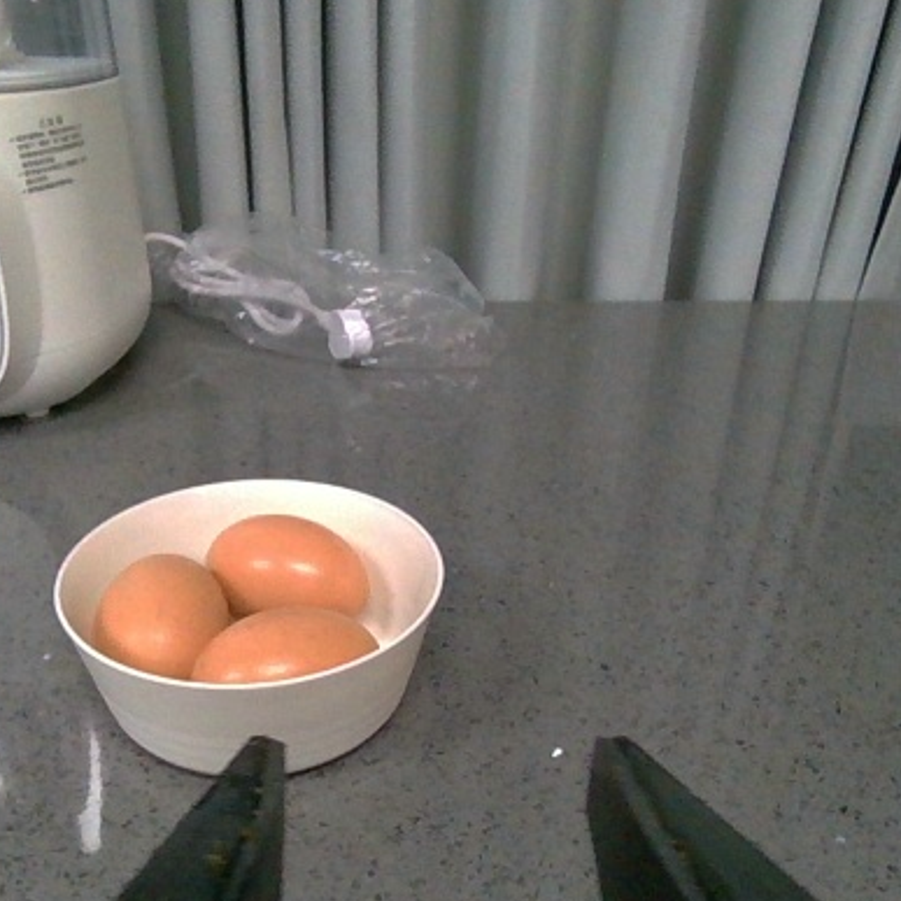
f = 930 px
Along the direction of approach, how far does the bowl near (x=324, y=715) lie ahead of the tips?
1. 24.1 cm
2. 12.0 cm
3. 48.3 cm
2. 12.0 cm
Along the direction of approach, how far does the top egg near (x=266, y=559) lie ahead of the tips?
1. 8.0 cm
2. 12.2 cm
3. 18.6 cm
3. 18.6 cm
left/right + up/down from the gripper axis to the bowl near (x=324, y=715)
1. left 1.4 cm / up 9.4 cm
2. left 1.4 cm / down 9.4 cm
2. left 1.4 cm / down 9.4 cm
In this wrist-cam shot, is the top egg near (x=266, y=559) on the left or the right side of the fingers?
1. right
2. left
2. left
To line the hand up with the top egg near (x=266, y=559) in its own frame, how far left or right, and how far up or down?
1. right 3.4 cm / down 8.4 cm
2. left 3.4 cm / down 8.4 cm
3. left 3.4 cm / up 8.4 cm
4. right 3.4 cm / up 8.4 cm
2. left 3.4 cm / down 8.4 cm
